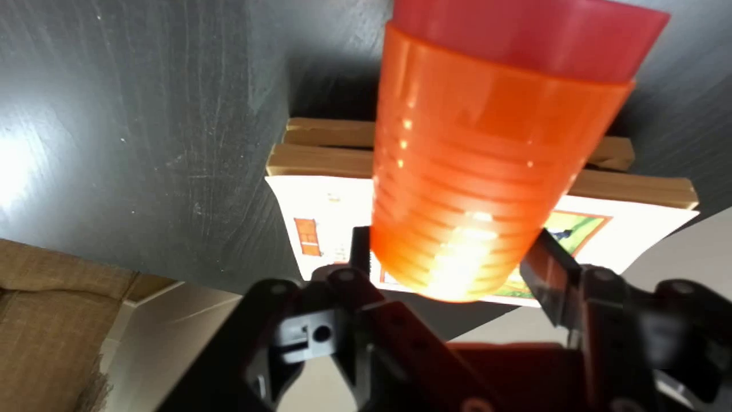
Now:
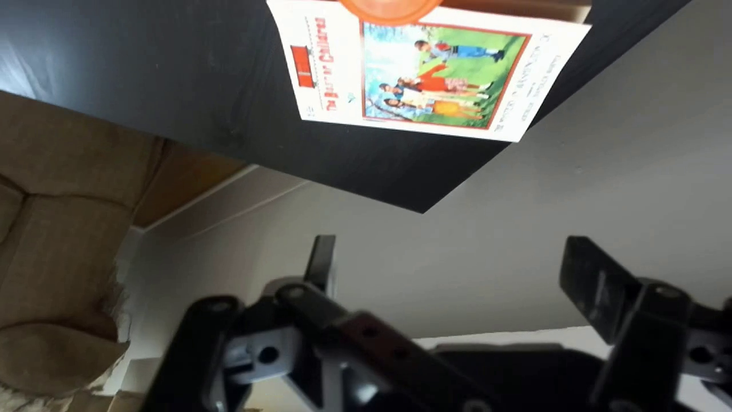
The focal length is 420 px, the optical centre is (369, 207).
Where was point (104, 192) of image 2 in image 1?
[89, 284]
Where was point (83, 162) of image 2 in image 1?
hidden
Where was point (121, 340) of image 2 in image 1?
out of view
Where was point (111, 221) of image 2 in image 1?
[95, 316]
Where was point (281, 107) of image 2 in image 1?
[280, 249]
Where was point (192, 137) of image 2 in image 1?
[176, 271]
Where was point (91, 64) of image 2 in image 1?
[56, 207]
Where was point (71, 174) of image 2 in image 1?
[54, 266]
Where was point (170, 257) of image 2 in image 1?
[160, 341]
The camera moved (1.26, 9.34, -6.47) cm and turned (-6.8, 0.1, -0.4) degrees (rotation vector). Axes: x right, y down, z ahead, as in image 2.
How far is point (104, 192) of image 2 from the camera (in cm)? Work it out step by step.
In image 1: (89, 284)
Lens distortion: small
Corrected for the turn = (89, 284) rotated by (6.8, -0.1, 0.4) degrees = (92, 231)
Parallax in y = 231 - 192 = 39 px
Pixels from centre = 231 - 207 = 24 px
Depth = (focal length * move down - pixels from centre * move ahead) / parallax = (420 * 9.34 - 24 * (-6.47)) / 39 = (3922.8 - (-155.28)) / 39 = 4078.08 / 39 = 104.6 cm
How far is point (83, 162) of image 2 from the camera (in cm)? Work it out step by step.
In image 1: hidden, so can't triangulate
Depth ≈ 103.2 cm
